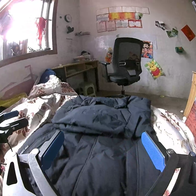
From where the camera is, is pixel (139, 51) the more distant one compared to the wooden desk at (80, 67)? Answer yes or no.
no
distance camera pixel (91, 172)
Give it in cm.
Along the camera's viewing axis, pixel (91, 172) is 20.2 cm out.
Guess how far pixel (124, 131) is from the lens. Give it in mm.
Pixel (124, 131) has a depth from the camera of 322 mm.
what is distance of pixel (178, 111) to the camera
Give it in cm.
The distance from the camera to pixel (178, 111) is 113.4 cm.
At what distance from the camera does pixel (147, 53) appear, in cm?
Seen from the camera, pixel (147, 53) lies at a depth of 145.6 cm.
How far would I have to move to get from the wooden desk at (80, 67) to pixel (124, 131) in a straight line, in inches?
The direct distance between the wooden desk at (80, 67) and pixel (124, 131) works out to 48.7 in.
